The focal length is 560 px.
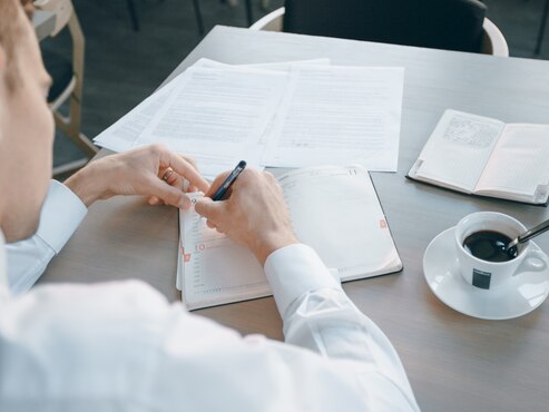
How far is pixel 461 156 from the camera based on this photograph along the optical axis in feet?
3.10

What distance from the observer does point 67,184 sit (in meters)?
0.95

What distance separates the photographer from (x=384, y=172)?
94 centimetres

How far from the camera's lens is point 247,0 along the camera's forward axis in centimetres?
290

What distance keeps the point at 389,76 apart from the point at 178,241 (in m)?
0.57

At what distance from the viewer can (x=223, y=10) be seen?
333 cm

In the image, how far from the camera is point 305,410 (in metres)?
0.48

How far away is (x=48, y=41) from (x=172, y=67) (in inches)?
37.5

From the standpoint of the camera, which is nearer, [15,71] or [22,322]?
[22,322]

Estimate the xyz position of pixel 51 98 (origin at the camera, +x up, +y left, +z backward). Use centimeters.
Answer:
(32, 67, -173)

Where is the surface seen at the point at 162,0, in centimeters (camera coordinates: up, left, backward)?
(125, 68, -349)

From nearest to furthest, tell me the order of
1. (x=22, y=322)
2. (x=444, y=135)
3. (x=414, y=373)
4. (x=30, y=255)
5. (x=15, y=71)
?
(x=22, y=322) < (x=15, y=71) < (x=414, y=373) < (x=30, y=255) < (x=444, y=135)

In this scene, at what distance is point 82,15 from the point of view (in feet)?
11.3

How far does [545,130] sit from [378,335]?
0.53m

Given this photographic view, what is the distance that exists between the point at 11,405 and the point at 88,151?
1.80 metres

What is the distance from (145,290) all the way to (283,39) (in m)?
0.95

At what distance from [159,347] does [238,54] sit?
0.95 m

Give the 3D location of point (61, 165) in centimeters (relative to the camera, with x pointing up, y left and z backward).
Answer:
(16, 86, -233)

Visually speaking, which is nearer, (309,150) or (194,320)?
(194,320)

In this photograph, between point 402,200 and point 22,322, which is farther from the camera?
point 402,200

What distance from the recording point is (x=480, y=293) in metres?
0.74

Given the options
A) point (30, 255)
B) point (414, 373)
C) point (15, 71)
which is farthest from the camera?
point (30, 255)

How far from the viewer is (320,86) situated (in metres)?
1.13
